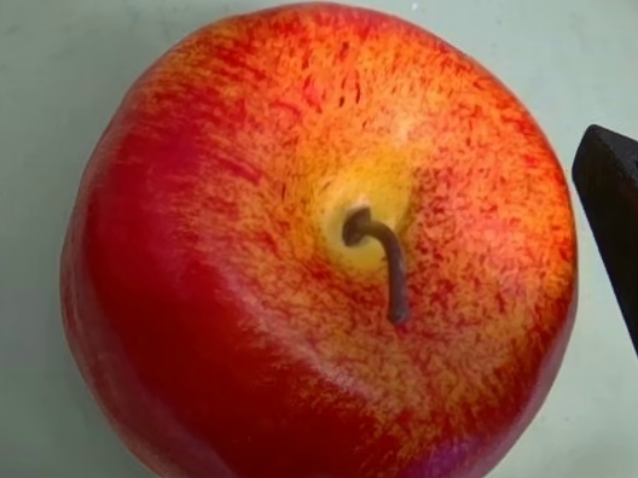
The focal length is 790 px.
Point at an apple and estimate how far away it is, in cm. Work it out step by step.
Pixel: (319, 261)
Opposite edges: (78, 191), (567, 344)
Span in pixels = sqrt((567 - 78)^2 + (344 - 191)^2) = 512 px
True span ≈ 6.9 cm
Distance = focal length * true span / span in pixels = 790 * 6.9 / 512 = 10.6 cm
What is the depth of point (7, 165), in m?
0.16
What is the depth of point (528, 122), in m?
0.11
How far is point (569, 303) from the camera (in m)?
0.11
